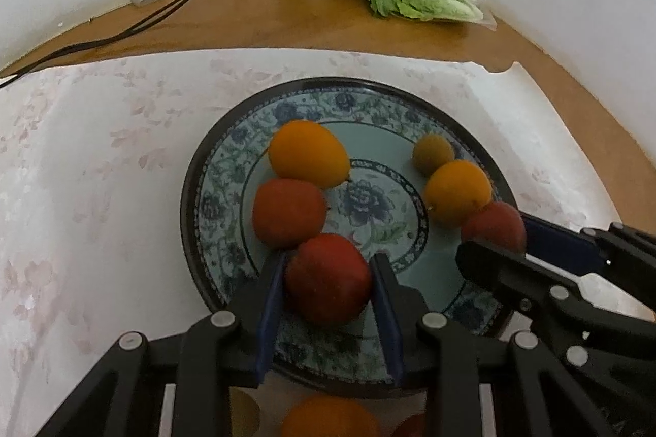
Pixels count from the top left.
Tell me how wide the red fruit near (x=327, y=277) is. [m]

0.030

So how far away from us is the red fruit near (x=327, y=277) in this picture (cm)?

10.0

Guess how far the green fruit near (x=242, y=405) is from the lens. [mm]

84

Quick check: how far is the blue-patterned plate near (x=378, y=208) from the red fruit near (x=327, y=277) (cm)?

6.6

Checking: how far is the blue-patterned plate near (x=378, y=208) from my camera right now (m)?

0.157

